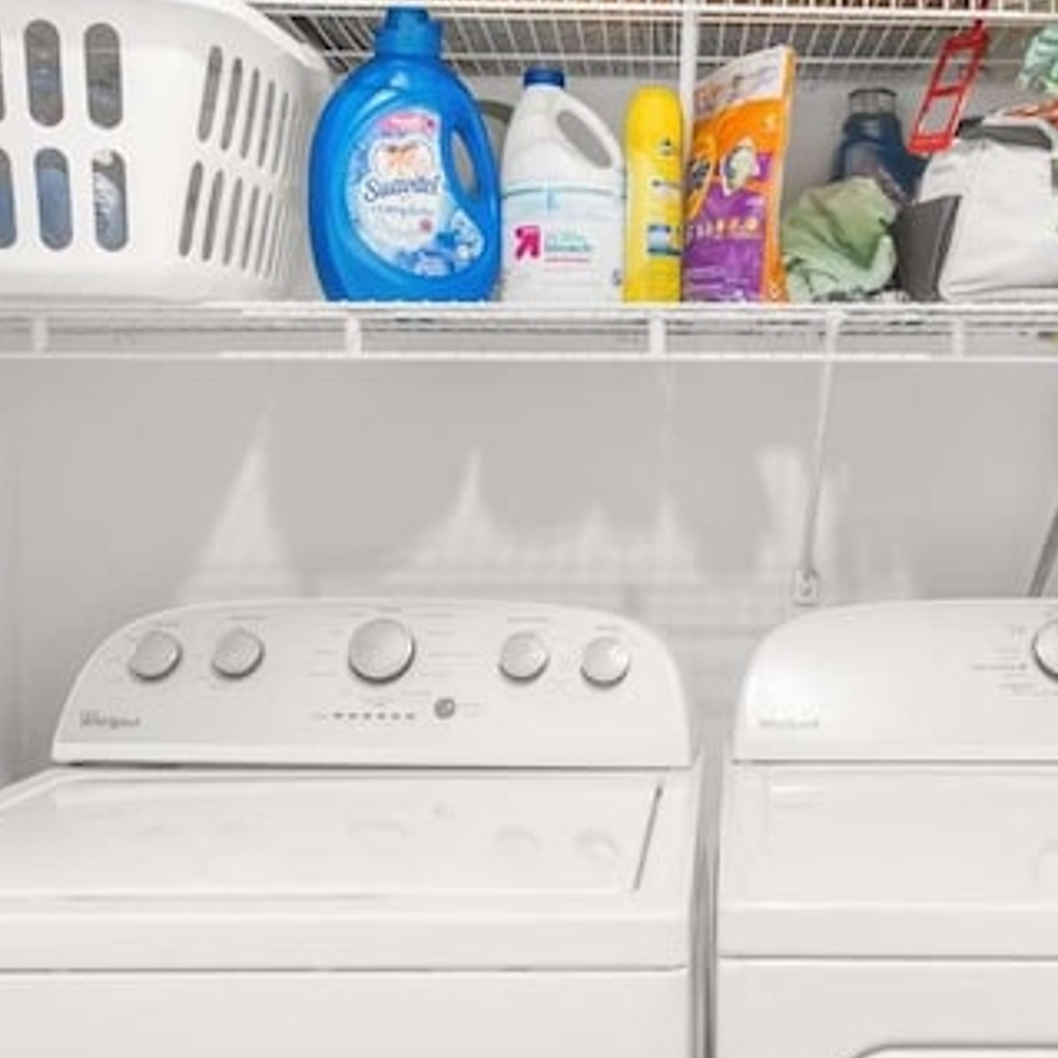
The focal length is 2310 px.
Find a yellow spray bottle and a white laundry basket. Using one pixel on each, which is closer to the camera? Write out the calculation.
Yellow spray bottle: at (651, 194), depth ≈ 234.3 cm
White laundry basket: at (54, 127), depth ≈ 207.0 cm
Compare the depths: 207.0 < 234.3
Closer: white laundry basket
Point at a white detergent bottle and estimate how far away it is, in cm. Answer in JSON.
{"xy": [562, 197], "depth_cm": 231.8}
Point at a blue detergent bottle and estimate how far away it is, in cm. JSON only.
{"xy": [406, 177], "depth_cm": 228.4}
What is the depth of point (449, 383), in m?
2.65
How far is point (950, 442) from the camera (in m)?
2.66
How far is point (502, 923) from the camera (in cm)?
177.7
